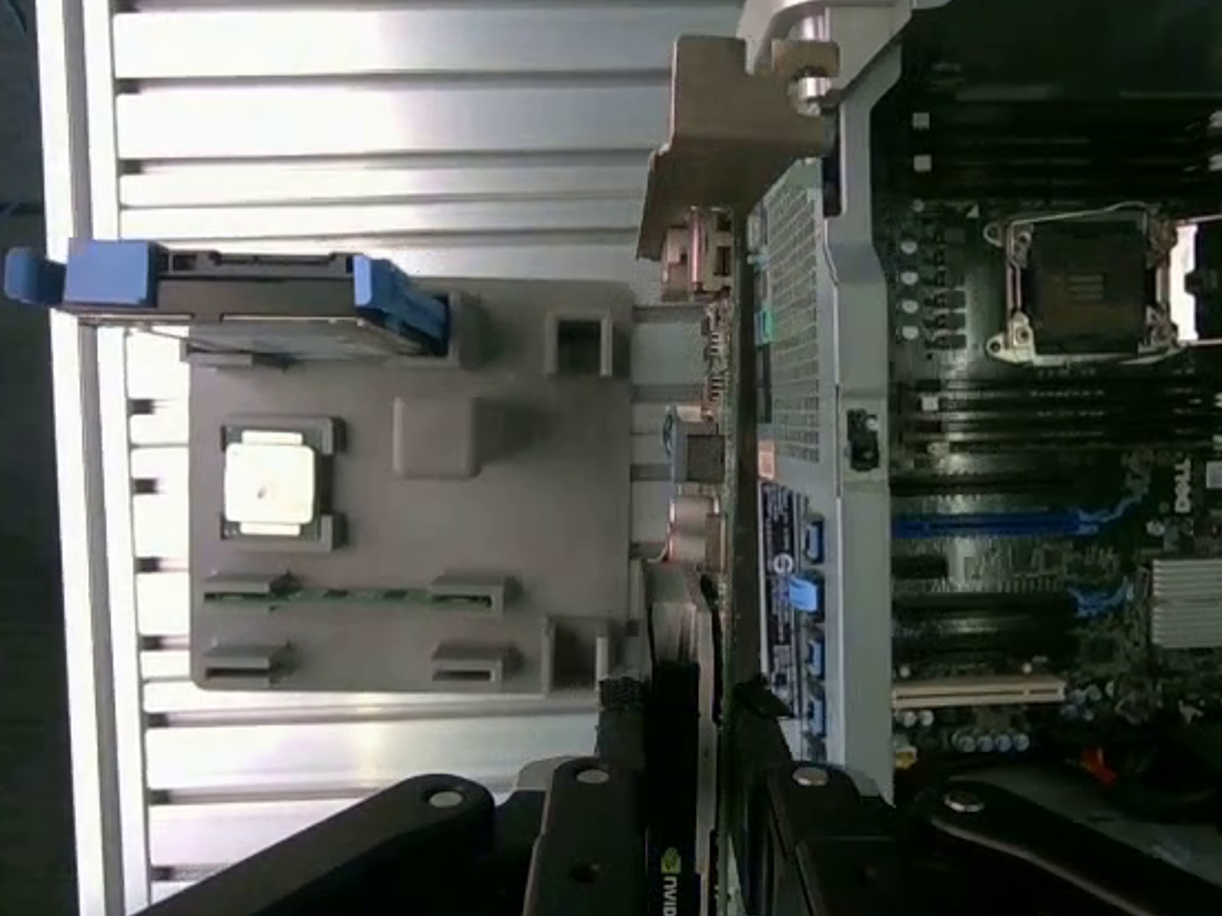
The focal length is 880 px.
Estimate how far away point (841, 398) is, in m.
0.28
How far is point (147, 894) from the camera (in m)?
0.45
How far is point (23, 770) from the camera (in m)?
1.30
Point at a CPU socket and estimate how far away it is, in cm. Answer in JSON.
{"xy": [1087, 282], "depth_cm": 42.9}
